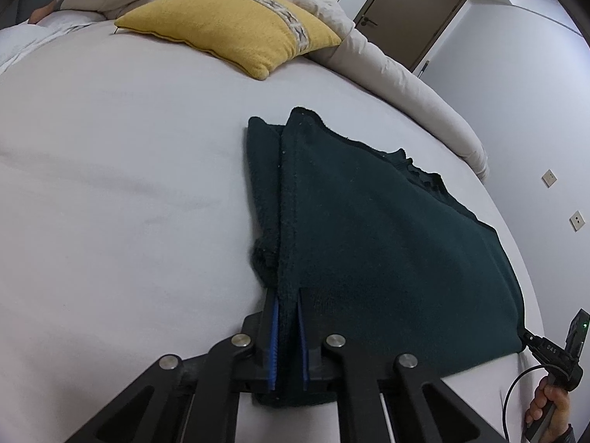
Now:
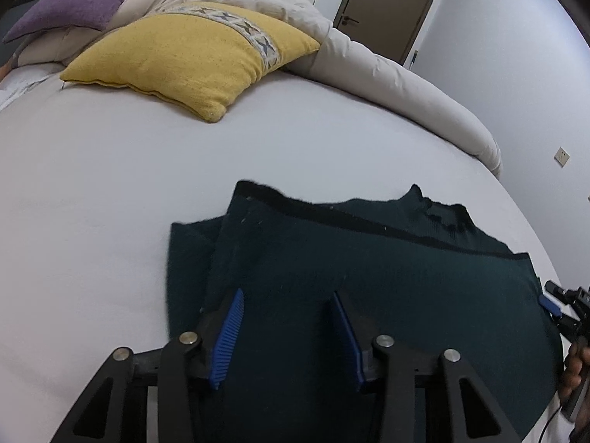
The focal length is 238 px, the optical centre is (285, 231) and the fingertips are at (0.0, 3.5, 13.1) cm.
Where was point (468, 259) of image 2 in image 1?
[443, 205]
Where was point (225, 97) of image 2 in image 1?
[270, 64]
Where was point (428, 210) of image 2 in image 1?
[410, 166]
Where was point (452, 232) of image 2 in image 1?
[427, 187]
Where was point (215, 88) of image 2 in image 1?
[264, 56]
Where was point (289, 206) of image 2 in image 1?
[326, 128]
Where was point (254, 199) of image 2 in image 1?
[306, 115]
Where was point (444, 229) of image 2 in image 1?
[421, 183]
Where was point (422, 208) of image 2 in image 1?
[406, 163]
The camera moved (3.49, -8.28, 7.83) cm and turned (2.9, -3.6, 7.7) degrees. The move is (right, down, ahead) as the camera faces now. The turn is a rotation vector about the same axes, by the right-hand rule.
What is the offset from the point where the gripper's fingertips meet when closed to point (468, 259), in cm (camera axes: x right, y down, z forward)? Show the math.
In image 1: (443, 205)
Lens distortion: too large to triangulate
Depth by eye ≈ 19.2 cm
Right of the camera ≈ 18.9 cm
Down from the camera ≈ 2.9 cm
From the fingertips = (right, down, depth) − fingertips = (18.9, 2.9, 19.2) − (0.0, 3.5, 13.1) = (18.9, -0.6, 6.1) cm
Would closing now pinch that exact spot? no
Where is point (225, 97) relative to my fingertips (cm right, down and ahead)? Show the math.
In image 1: (270, 64)
Lens distortion: significant, but it mostly cancels in the depth
Corrected for the turn = (270, 64) rotated by (-2.9, 3.6, -7.7) degrees = (265, 84)
Shift in x = 265 − 225 = 40 px
Pixels from centre = 265 − 285 = -20 px
Depth = (focal length × move right − pixels from centre × move ahead) / shift = (238 × 3.49 − (-20) × 7.83) / 40 = (830.62 − (-156.6)) / 40 = 987.22 / 40 = 24.7 cm
Right of the camera ≈ -7.2 cm
Down from the camera ≈ -16.1 cm
From the fingertips = (right, down, depth) − fingertips = (-7.2, -16.1, 24.7) − (0.0, 3.5, 13.1) = (-7.2, -19.6, 11.6) cm
Would closing now pinch that exact spot? no
